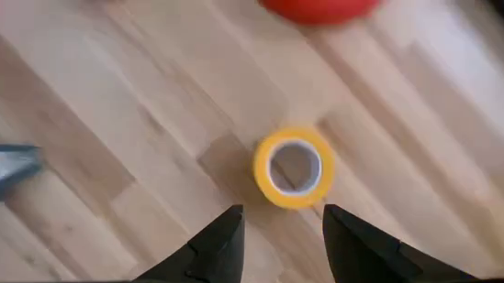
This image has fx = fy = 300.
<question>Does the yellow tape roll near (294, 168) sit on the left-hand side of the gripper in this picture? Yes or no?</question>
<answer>No.</answer>
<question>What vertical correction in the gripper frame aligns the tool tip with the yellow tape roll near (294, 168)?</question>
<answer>Down: 0.033 metres.</answer>
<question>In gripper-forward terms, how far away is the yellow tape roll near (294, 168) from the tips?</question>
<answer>0.136 metres.</answer>
